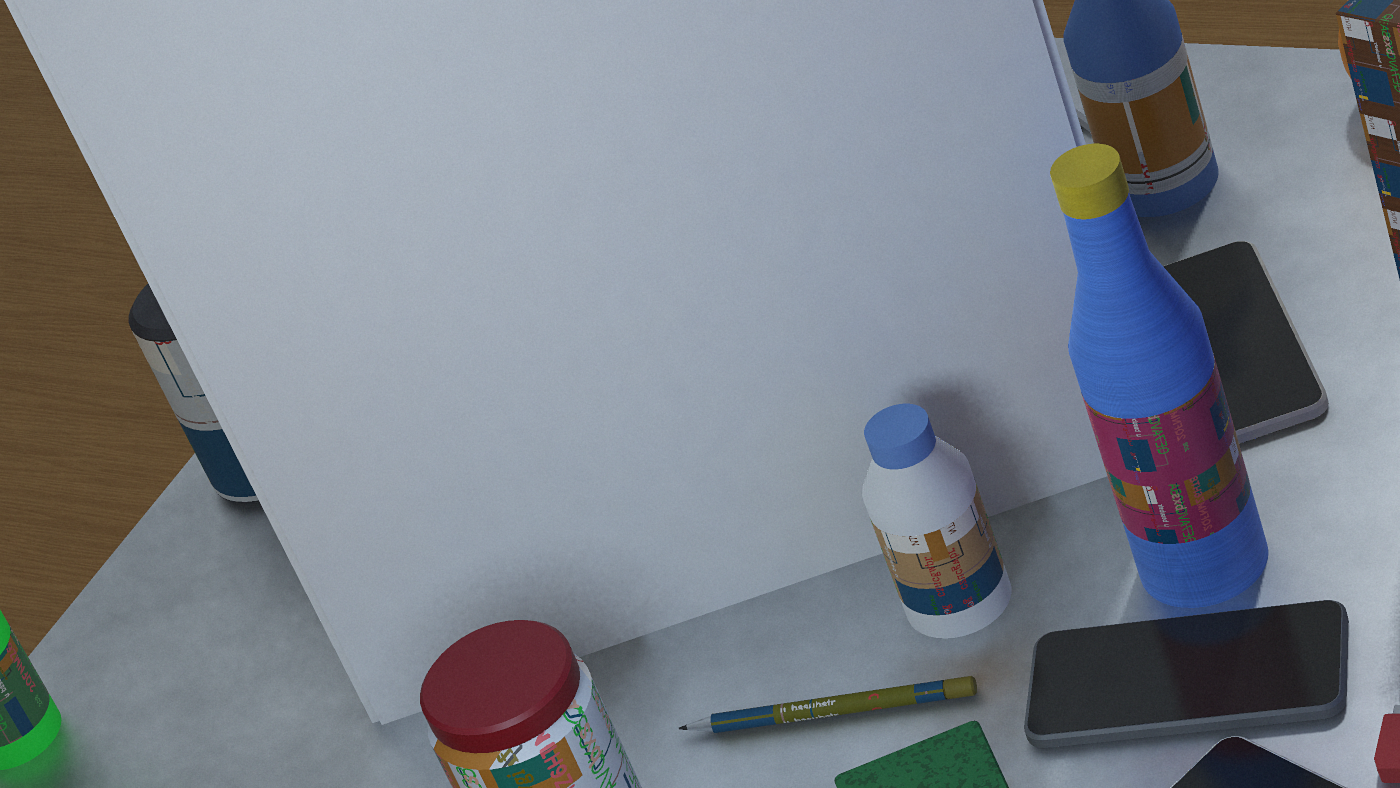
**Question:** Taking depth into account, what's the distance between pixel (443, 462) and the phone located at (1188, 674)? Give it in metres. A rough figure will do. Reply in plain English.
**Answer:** The actual distance between pixel (443, 462) and the phone located at (1188, 674) is close to 0.4 metres.

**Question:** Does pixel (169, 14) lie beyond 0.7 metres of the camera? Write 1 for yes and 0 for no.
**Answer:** 1

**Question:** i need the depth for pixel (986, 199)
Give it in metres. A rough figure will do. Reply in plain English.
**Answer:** From the lens, pixel (986, 199) is about 1.6 metres away.

